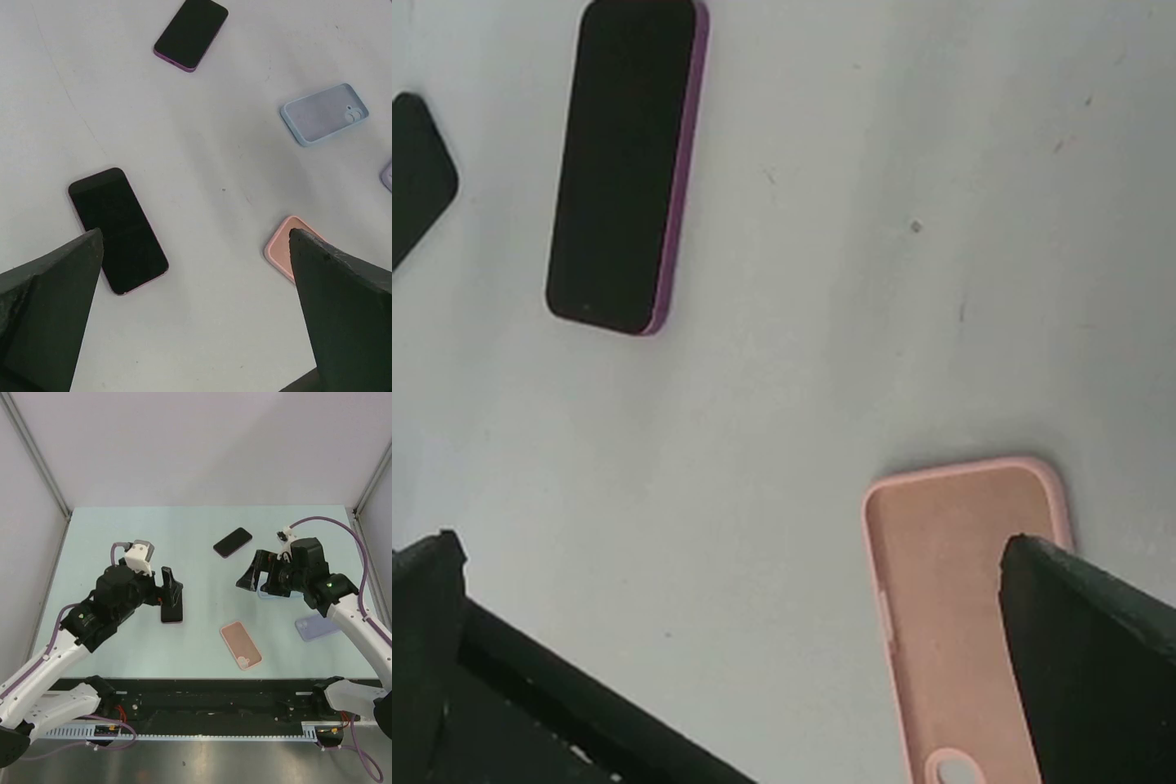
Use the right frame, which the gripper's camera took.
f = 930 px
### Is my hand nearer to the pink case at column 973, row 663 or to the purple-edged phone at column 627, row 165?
pink case

